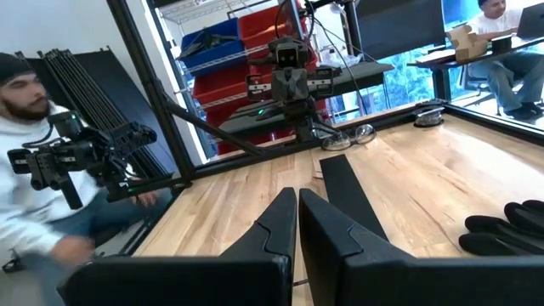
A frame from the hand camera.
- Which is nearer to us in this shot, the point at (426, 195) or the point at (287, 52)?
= point at (426, 195)
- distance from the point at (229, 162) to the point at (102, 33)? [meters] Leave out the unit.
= 2.938
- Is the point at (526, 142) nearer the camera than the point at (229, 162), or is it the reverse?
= point at (526, 142)
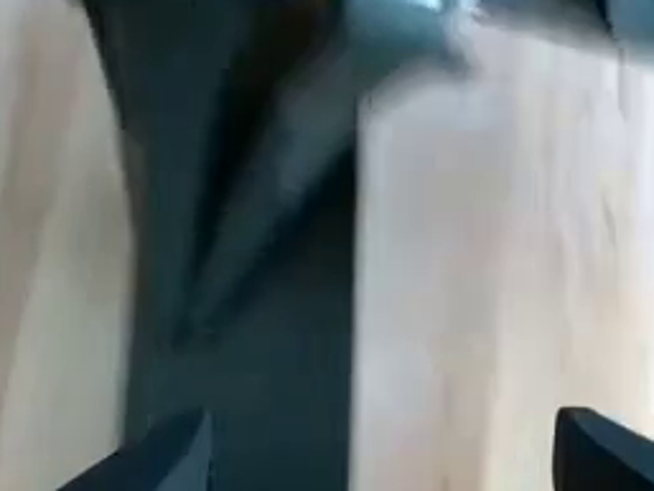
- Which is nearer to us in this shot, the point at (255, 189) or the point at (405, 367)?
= point at (255, 189)
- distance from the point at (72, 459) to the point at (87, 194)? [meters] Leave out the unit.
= 0.065
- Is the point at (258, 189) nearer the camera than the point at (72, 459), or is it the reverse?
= point at (258, 189)
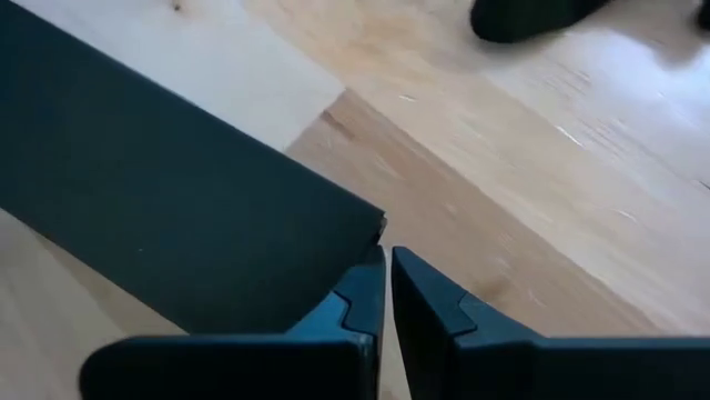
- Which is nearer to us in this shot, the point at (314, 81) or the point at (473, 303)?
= point at (473, 303)
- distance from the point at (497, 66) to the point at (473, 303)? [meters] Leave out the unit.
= 0.131
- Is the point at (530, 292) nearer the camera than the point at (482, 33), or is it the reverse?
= point at (530, 292)
